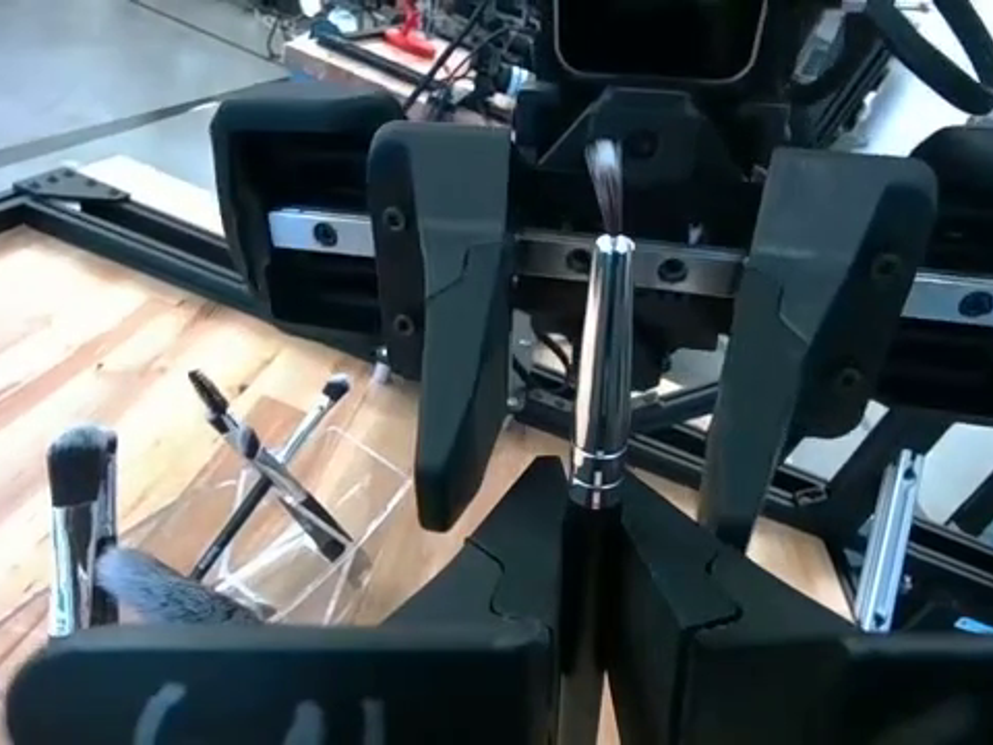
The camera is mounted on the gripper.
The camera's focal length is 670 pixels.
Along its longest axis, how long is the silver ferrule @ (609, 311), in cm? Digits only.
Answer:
3.5
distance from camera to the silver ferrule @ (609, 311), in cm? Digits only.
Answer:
8.5
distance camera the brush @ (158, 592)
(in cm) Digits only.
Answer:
19.4
